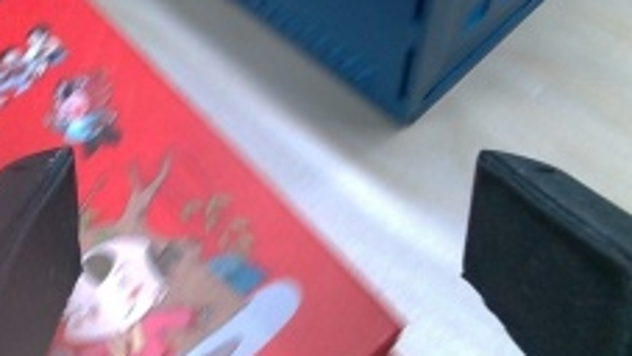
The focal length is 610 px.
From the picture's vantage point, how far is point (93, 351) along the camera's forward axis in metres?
0.132

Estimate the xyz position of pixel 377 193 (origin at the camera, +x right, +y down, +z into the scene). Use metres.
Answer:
(0.018, 0.005, 0.192)

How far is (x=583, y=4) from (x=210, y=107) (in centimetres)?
13.4

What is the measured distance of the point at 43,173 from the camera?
0.276 ft

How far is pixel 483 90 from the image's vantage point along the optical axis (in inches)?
8.22

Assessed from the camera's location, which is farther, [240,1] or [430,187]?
[240,1]

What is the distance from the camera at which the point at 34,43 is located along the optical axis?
17.6cm

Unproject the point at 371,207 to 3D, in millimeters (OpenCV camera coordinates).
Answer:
(16, 9, 190)

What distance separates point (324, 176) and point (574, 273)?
118 millimetres

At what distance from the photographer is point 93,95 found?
166 mm

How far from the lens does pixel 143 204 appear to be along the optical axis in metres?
0.149

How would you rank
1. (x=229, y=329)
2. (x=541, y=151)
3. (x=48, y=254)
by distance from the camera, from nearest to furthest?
1. (x=48, y=254)
2. (x=229, y=329)
3. (x=541, y=151)

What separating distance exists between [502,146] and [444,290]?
0.169ft

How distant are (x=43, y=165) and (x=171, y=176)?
0.066 metres

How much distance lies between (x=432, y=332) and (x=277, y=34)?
4.49 inches

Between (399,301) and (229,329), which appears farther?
(399,301)

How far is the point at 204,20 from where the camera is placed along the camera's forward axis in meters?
0.224

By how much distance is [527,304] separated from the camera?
93 millimetres

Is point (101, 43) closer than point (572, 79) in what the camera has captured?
Yes

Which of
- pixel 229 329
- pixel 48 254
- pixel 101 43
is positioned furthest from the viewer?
pixel 101 43

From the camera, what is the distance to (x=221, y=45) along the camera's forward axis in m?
0.218

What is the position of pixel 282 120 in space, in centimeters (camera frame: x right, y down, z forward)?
(-1.2, -1.9, 20.4)
